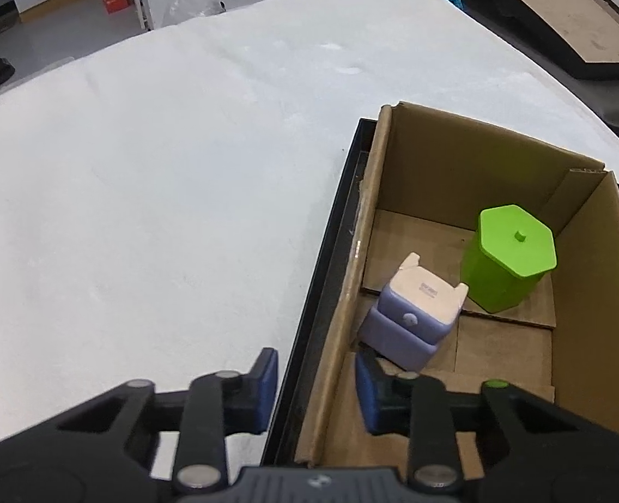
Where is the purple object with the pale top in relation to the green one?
The purple object is next to the green one, on its left and a little nearer the gripper.
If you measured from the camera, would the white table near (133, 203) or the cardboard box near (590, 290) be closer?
The cardboard box.
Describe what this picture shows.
A black robot gripper is over a table with a white covering, beside an open cardboard box that holds a green lidded container and a purple object with a pale top.
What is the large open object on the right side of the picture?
It is an open cardboard box.
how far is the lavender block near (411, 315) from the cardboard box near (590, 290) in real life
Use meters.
0.116 m.
